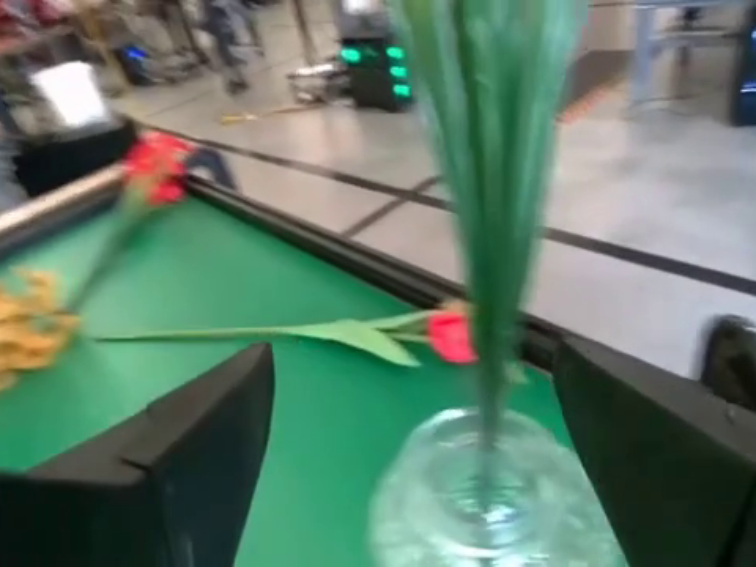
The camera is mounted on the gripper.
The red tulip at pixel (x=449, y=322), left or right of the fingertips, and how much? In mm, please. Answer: right: 49 mm
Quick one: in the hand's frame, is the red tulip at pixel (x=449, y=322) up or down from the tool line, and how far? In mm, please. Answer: down: 87 mm
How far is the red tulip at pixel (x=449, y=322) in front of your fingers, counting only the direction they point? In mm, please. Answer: 206 mm
